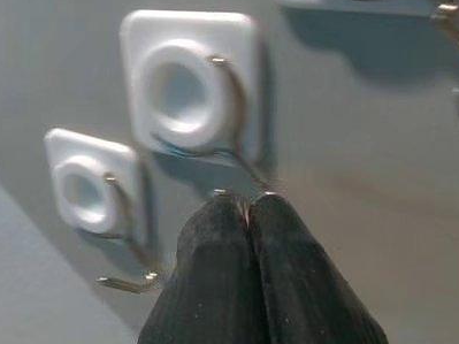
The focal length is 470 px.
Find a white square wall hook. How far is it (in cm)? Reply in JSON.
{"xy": [184, 104], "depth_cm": 13.2}
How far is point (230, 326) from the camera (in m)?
0.06
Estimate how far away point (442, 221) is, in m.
0.11
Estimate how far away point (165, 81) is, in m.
0.13
